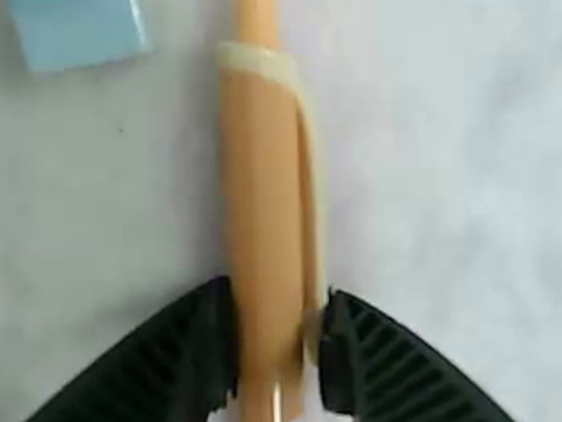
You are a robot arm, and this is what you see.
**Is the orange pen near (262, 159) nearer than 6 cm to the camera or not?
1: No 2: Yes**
1

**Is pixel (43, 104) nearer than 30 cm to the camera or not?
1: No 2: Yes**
2

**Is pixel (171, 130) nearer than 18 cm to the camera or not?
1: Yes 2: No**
1

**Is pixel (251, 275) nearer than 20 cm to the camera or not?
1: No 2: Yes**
2

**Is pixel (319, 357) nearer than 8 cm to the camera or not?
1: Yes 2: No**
2

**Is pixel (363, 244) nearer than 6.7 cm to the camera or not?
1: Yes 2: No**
2

